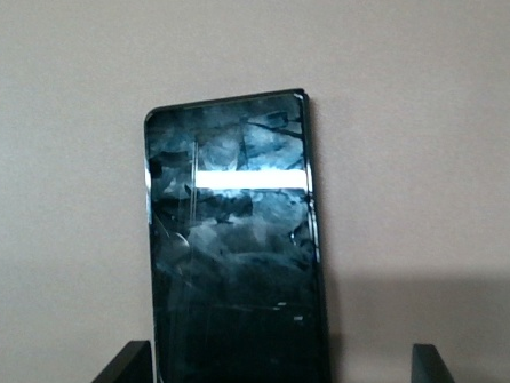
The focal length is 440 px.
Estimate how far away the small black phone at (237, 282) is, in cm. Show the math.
Real size ≈ 7.3 cm
Edges: (153, 288), (322, 277)
Size in pixels = sqrt((322 - 153)^2 + (288 - 277)^2) = 169 px
Depth = focal length * real size / size in pixels = 440 * 7.3 / 169 = 19.0 cm
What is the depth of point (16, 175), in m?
0.213
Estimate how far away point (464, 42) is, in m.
0.189
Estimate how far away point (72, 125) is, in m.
0.211
